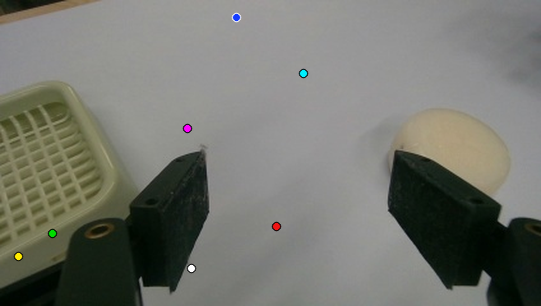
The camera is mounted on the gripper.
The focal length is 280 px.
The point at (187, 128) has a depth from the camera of 215 mm.
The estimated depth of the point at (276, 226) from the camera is 170 mm.
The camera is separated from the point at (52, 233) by 133 mm.
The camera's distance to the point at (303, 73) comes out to 258 mm.
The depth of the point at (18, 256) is 128 mm.
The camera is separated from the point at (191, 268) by 154 mm.
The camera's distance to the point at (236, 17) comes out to 315 mm.
